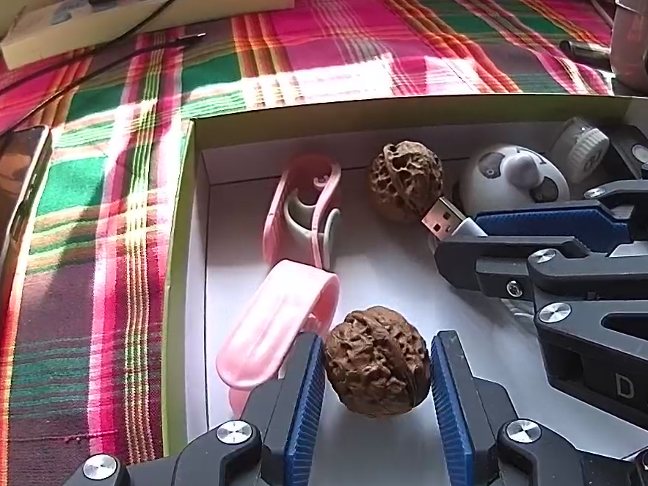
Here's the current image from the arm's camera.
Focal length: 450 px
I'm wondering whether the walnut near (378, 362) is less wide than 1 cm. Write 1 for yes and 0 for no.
0
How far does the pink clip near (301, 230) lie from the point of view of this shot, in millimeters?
Its depth is about 153 mm.
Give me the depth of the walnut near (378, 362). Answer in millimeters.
The depth is 106 mm.
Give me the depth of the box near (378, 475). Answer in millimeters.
Looks like 112 mm.
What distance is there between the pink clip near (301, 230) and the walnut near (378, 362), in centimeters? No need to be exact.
I get 6 cm.
